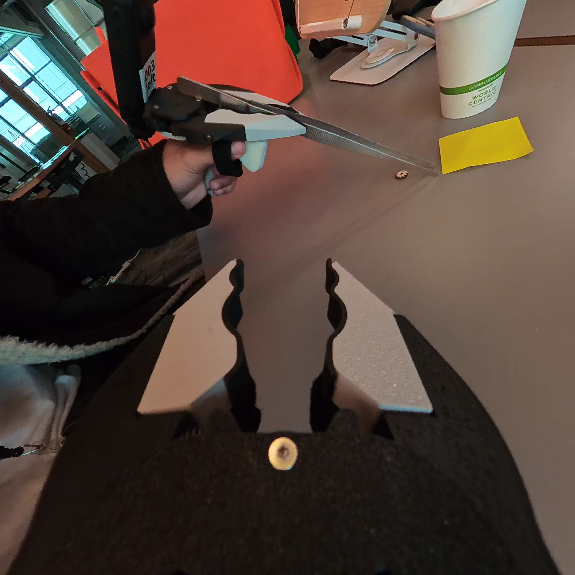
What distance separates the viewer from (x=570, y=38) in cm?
31.5

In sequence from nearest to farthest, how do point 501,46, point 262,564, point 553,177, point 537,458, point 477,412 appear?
point 262,564, point 477,412, point 537,458, point 553,177, point 501,46

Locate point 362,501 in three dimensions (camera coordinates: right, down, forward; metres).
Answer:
(0.013, 0.038, 0.043)

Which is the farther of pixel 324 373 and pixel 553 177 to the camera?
pixel 553 177

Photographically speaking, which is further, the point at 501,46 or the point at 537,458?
the point at 501,46

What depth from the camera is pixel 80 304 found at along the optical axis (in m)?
0.344

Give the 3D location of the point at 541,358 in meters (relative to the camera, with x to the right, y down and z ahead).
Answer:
(0.166, 0.047, 0.158)

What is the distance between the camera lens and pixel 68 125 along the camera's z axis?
4.228 meters

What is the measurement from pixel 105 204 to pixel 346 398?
388 millimetres

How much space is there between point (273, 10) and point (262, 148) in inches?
20.57

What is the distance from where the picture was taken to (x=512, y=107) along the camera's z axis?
0.294m

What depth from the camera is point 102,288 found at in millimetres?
384

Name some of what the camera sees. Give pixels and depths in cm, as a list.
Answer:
- tweezers (358,141): 26.4 cm

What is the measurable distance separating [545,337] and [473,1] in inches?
15.17

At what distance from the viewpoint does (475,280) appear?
0.203 m

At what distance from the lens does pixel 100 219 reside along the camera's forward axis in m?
0.329

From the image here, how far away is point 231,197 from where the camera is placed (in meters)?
0.493

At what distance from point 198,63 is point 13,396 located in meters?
0.651
